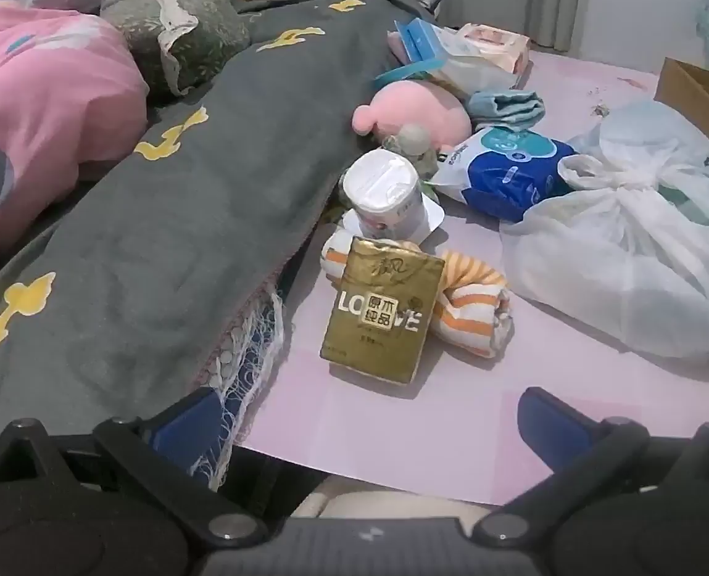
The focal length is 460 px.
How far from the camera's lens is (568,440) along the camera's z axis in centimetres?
10.3

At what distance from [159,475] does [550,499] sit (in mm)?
66

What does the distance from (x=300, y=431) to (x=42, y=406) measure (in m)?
0.143

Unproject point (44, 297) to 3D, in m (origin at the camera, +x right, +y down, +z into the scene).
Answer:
(-0.194, 0.006, 0.243)

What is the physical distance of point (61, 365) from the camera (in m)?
0.206

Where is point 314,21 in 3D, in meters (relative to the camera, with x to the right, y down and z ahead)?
(-0.053, -0.338, 0.516)

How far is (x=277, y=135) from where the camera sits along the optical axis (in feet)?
1.125

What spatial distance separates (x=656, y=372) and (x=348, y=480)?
0.216 meters

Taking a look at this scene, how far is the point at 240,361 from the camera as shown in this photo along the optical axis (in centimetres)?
25.4

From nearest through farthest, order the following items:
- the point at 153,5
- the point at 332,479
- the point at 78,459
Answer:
the point at 78,459, the point at 332,479, the point at 153,5

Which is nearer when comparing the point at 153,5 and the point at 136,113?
the point at 136,113

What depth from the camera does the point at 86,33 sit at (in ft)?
1.115

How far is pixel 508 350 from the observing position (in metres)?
0.285

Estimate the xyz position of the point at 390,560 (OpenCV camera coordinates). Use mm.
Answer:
(4, 36, 53)

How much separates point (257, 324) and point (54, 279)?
14.1 cm

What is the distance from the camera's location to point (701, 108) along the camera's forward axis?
0.337 meters

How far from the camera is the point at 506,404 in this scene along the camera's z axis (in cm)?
25.7

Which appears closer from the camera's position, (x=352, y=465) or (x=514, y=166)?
(x=352, y=465)

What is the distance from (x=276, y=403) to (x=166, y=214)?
0.463 feet

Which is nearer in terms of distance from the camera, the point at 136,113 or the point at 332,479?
the point at 332,479

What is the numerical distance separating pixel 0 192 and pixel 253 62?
27.2 centimetres

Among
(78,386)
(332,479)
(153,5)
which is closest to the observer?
(78,386)

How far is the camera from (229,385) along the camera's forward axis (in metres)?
0.243
